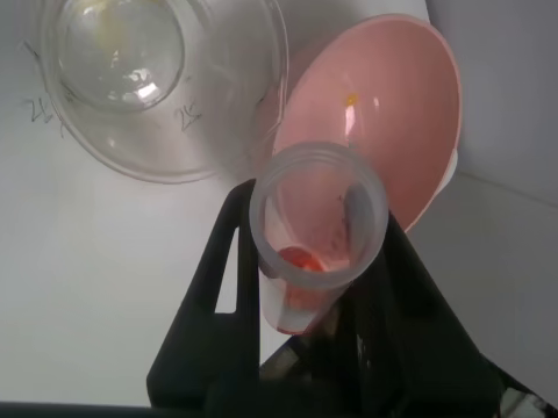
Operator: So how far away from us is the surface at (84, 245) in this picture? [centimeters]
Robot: Estimated at 23.2 cm.
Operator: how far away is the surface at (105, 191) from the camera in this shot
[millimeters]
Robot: Maybe 226 mm.
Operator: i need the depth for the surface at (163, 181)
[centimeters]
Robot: Maybe 24.3 cm.
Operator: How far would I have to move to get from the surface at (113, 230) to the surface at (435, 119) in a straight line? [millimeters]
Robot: My estimate is 229 mm.
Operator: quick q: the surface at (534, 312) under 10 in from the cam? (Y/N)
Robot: N.
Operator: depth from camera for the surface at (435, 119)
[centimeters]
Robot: 26.4 cm.
